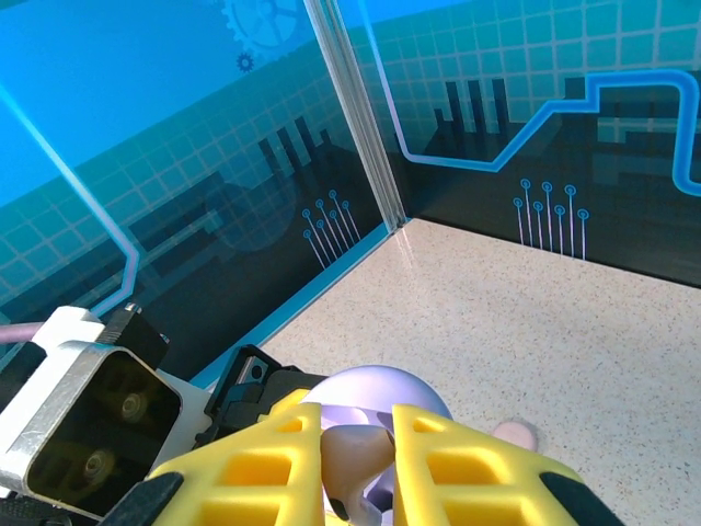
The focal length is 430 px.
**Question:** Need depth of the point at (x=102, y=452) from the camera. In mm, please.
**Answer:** About 123 millimetres

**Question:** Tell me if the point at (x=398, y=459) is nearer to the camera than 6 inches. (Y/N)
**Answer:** Y

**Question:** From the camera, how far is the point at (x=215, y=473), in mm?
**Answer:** About 64 millimetres

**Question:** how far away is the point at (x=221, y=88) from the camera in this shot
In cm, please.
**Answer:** About 70.6 centimetres

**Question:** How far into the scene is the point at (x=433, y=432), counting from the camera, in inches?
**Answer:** About 3.0 inches

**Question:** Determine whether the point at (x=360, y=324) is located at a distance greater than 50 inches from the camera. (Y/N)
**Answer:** N

